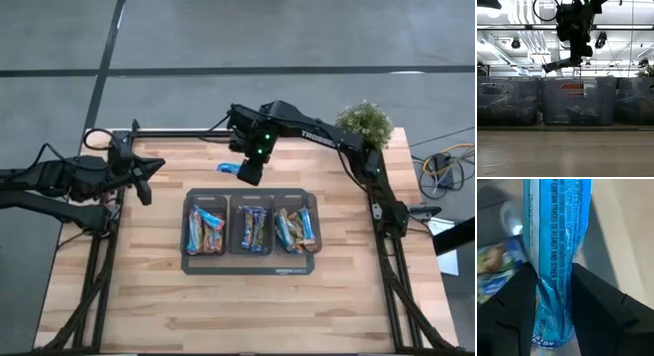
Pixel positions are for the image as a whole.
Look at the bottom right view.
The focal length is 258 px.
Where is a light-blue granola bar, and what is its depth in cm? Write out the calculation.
Pixel: (556, 195)
Edge pixels: (524, 218), (587, 221)
Size in pixels = √((587 - 524)² + (221 - 218)²) = 63 px
Real size ≈ 2.4 cm
Distance = focal length × real size / size in pixels = 258 × 2.4 / 63 = 9.8 cm
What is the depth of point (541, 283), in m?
0.095
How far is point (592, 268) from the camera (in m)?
0.273
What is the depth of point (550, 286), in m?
0.094
